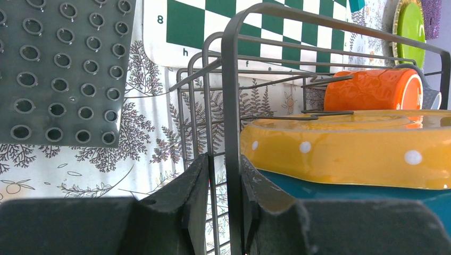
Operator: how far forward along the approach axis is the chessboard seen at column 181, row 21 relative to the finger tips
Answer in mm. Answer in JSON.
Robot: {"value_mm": 120}
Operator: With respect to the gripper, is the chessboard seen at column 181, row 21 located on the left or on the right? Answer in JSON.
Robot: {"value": "left"}
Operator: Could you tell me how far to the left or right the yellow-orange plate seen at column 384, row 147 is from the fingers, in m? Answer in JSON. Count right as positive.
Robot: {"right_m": 0.081}
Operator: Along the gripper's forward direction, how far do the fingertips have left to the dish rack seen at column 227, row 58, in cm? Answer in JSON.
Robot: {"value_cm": 0.6}
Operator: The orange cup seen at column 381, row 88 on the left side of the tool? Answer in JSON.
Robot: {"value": false}
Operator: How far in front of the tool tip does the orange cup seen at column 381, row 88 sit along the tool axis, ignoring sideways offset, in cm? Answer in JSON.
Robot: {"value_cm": 12.2}
